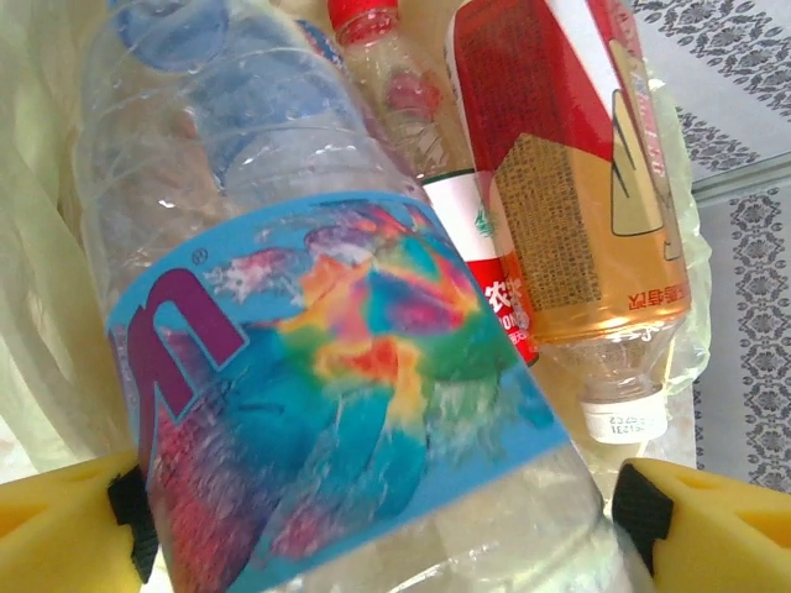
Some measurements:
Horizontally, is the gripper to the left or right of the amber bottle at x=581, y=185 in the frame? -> left
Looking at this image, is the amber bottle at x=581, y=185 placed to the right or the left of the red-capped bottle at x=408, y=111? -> right
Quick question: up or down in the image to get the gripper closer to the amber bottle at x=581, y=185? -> up
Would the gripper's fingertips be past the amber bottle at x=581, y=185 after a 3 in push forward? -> nope
